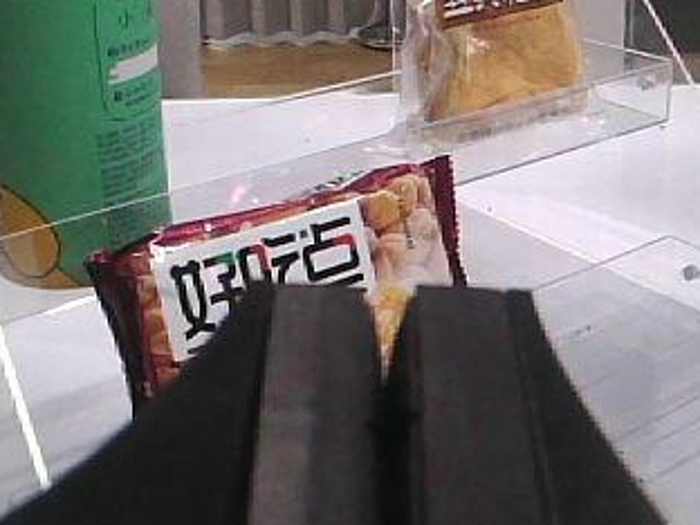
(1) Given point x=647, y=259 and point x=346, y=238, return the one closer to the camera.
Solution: point x=346, y=238
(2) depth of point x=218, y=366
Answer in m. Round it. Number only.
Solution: 0.10
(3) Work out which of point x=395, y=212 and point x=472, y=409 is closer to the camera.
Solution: point x=472, y=409
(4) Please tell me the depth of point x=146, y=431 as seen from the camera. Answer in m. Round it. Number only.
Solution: 0.09
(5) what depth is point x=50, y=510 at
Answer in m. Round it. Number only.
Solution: 0.08
